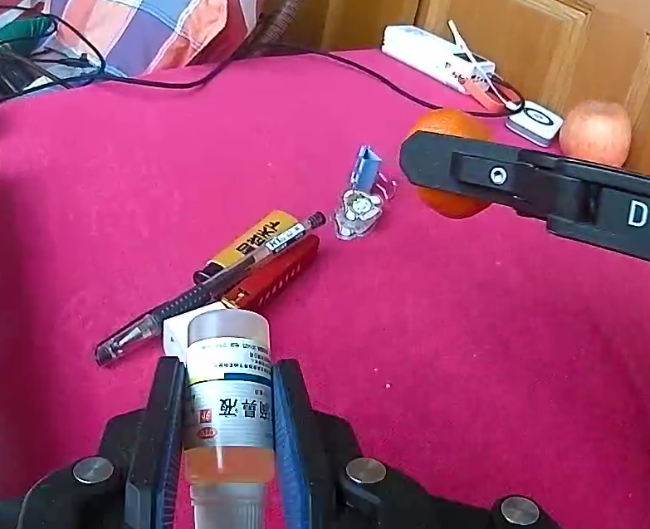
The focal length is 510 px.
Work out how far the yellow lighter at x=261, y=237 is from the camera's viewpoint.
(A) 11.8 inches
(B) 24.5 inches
(A) 11.8 inches
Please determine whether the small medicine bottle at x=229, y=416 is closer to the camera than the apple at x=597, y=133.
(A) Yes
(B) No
(A) Yes
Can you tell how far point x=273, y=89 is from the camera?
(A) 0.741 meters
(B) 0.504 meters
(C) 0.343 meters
(B) 0.504 meters
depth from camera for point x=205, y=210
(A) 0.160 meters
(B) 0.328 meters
(B) 0.328 meters
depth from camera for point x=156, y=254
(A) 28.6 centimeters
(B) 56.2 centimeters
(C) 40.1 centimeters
(A) 28.6 centimeters
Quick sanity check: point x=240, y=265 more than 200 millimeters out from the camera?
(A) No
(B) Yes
(B) Yes
